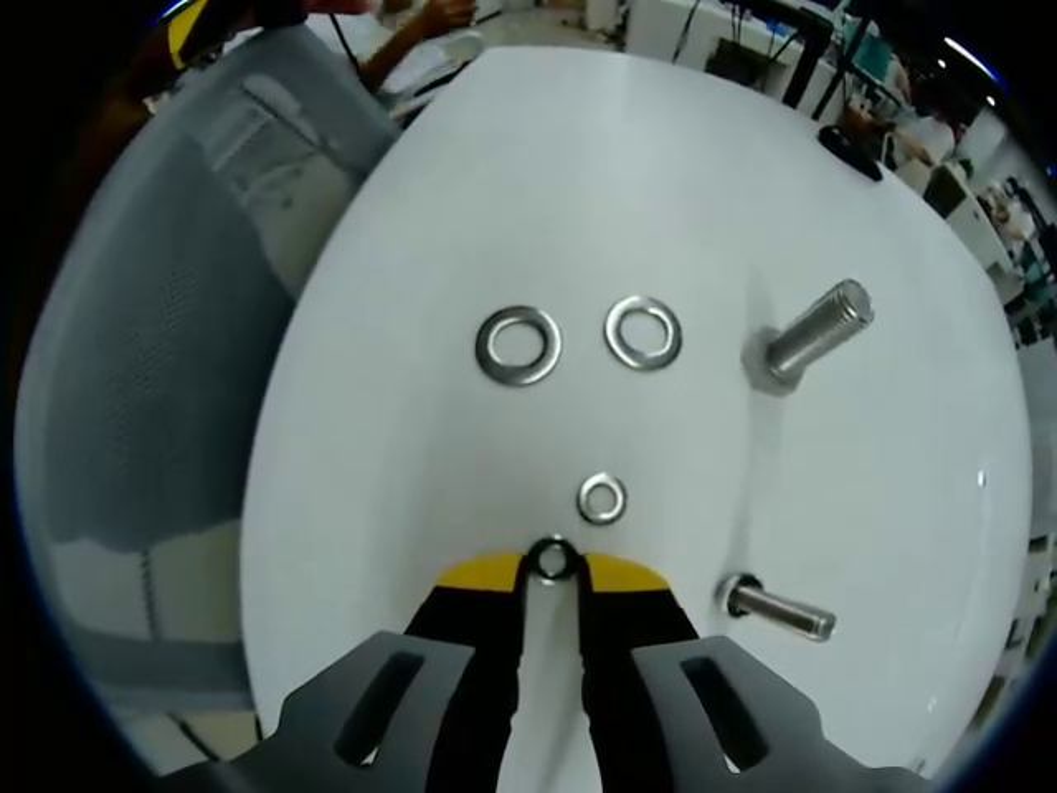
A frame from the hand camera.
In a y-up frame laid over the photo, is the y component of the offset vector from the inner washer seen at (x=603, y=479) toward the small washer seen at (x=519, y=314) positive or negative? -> Positive.
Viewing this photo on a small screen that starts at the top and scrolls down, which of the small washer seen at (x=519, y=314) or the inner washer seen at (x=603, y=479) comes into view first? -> The small washer.
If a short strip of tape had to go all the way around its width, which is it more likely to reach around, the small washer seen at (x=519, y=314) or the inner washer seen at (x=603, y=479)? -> The inner washer.
